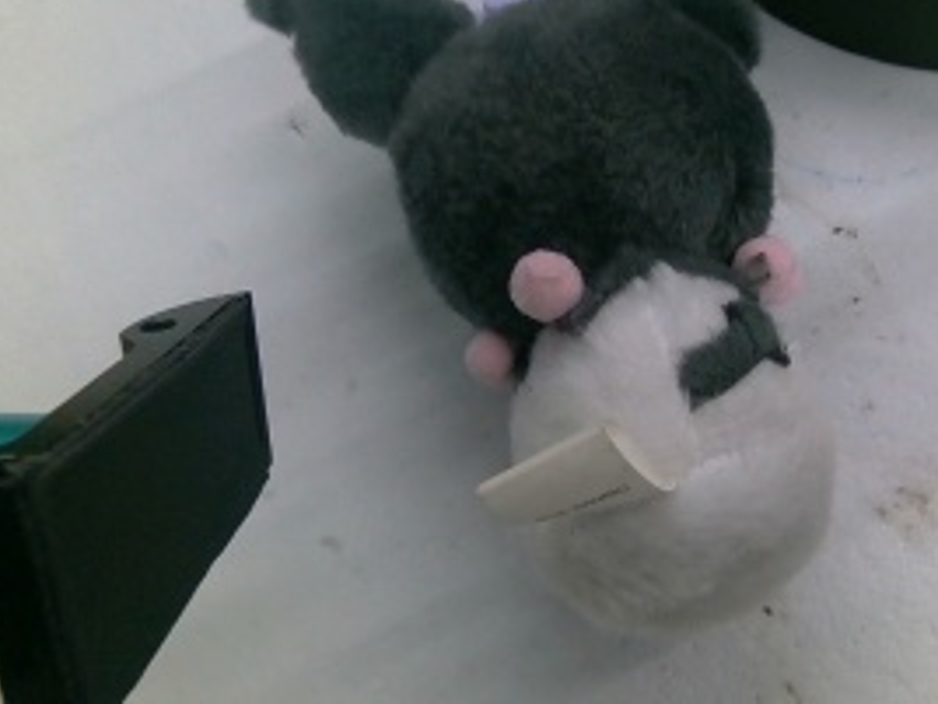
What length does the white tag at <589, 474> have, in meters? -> My estimate is 0.020 m.
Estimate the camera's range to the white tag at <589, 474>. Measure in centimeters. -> About 8.7 cm from the camera.
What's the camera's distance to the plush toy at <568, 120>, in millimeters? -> It's 109 mm away.
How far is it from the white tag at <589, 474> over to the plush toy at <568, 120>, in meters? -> Estimated: 0.050 m.
